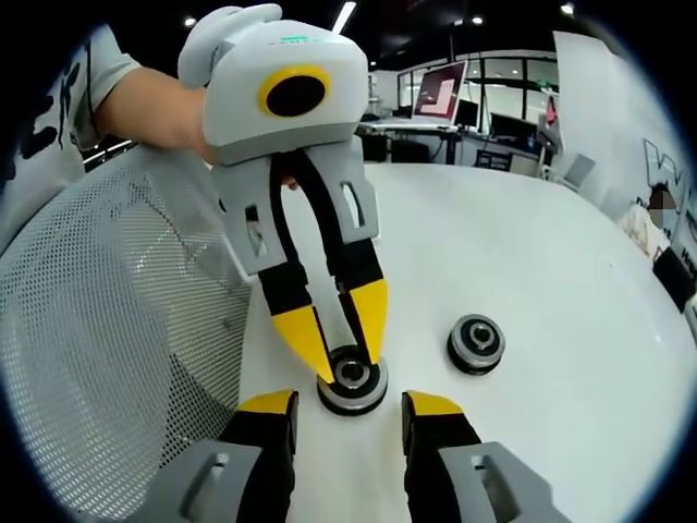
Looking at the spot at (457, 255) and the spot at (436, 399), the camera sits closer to the spot at (436, 399).
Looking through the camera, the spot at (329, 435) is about 0.11 meters away.
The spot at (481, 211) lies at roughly 0.32 meters from the camera.
